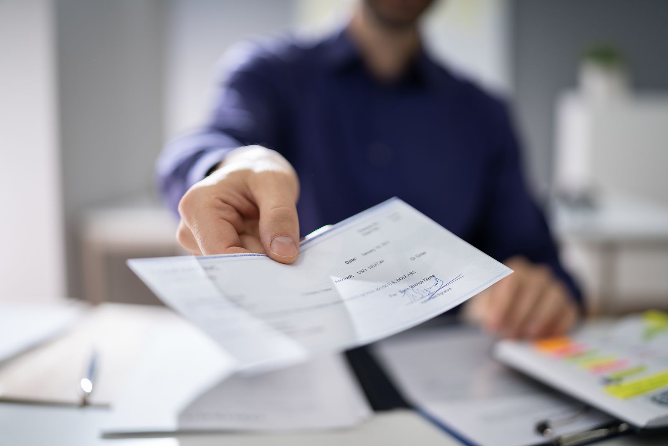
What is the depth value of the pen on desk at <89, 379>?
Approx. 609mm.

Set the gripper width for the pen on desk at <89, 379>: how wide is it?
Approx. 12mm.

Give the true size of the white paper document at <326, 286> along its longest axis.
Approx. 213mm.

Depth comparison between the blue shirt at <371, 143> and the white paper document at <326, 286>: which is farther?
The blue shirt.

